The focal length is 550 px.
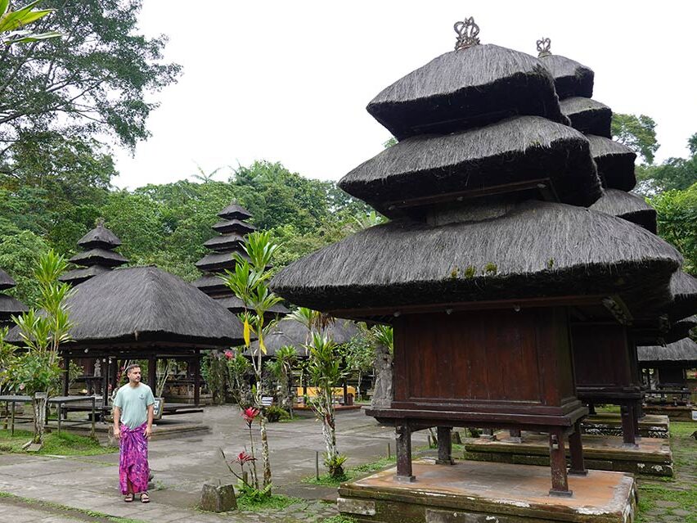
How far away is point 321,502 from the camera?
721 cm

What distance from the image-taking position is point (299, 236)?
34.4 metres

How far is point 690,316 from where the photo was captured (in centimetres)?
1252

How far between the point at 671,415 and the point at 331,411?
53.1ft

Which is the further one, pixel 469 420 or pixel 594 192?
pixel 594 192

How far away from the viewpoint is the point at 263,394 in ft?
65.1

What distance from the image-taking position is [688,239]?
17.4 metres

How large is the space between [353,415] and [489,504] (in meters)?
14.4

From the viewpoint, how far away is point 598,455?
926 cm

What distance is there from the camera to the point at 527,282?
5.57 meters

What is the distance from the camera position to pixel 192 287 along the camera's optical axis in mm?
17109

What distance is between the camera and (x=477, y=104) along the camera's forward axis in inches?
287

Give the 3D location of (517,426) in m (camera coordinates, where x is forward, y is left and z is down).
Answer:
(6.05, -1.85, 1.81)

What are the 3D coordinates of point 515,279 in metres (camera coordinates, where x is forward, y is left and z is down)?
(5.59, -1.69, 0.18)

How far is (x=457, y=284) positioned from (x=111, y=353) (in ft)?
39.3

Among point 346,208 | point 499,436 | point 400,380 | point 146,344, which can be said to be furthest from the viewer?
point 346,208

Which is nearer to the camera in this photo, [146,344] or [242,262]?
[242,262]

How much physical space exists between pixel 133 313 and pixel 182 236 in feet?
80.9

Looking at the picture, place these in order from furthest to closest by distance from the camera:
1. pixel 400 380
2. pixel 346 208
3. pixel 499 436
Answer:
pixel 346 208 → pixel 499 436 → pixel 400 380

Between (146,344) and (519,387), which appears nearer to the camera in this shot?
(519,387)

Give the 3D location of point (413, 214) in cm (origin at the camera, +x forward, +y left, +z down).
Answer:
(749, -88, -63)

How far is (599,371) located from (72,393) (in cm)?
2269

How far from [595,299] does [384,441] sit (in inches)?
338
